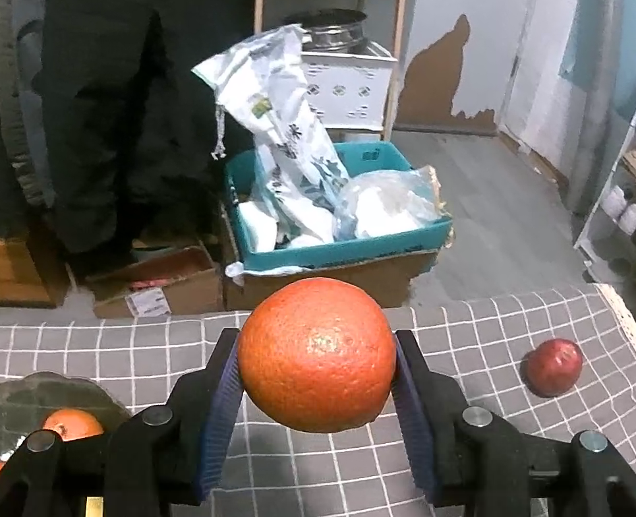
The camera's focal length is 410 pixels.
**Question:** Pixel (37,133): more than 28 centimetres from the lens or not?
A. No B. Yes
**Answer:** B

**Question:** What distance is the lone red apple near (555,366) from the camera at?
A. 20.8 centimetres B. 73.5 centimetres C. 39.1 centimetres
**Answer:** C

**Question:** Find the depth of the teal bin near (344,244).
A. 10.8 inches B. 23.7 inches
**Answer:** B

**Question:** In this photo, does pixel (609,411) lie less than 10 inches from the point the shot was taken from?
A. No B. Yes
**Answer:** A

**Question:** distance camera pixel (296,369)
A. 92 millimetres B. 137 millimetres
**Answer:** A

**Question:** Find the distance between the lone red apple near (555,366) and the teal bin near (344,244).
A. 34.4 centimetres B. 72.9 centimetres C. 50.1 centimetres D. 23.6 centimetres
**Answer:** A

